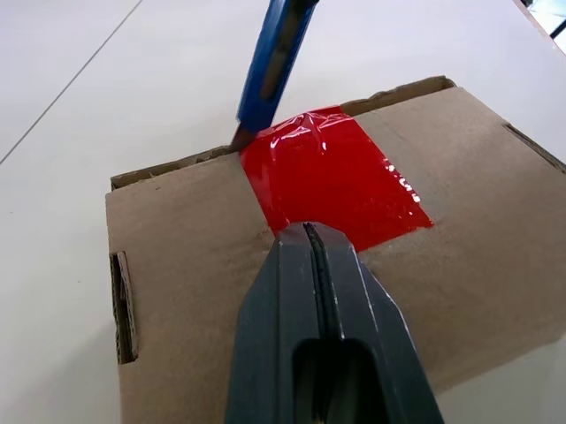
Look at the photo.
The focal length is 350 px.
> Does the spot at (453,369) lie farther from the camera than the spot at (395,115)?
Nope
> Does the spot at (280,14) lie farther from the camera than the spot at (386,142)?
Nope
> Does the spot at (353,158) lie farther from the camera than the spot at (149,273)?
Yep
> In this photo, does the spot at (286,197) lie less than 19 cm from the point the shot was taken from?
Yep
